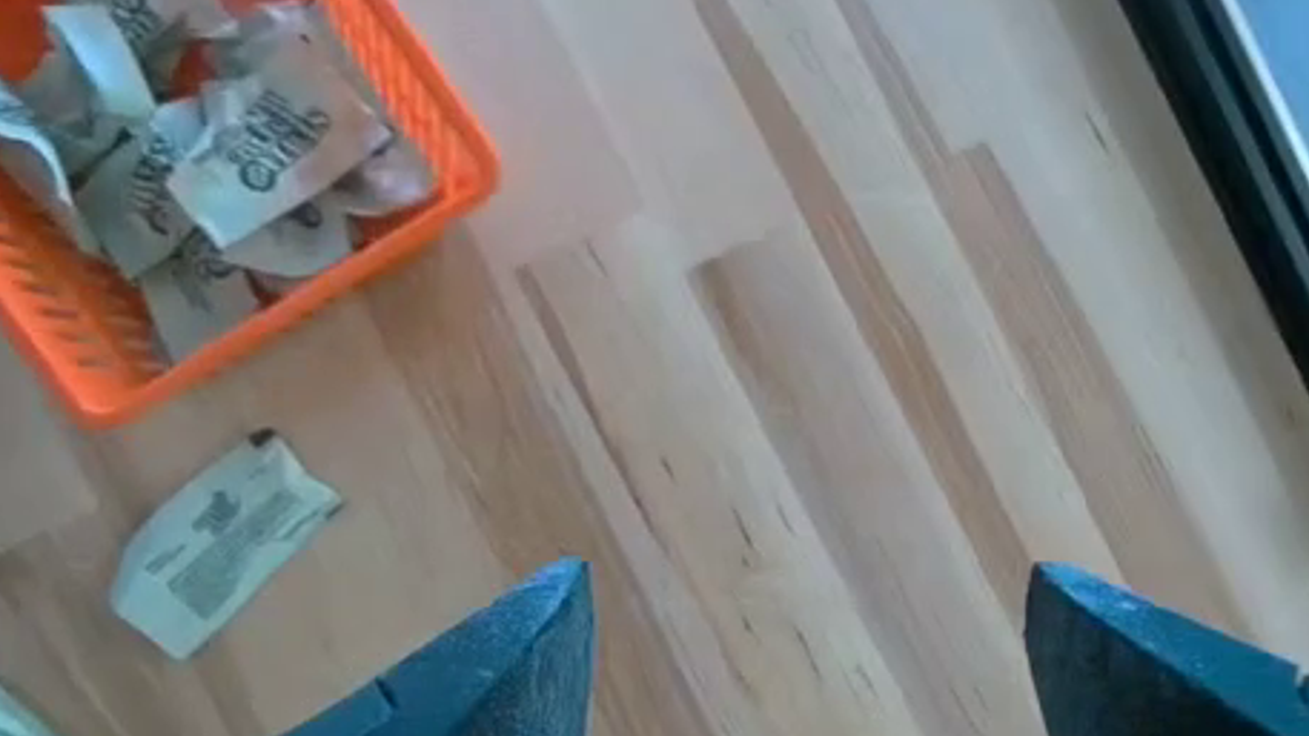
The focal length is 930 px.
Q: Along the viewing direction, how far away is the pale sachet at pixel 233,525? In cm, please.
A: 26.0
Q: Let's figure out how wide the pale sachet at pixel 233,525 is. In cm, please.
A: 3.4
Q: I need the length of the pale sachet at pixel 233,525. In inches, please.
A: 2.4
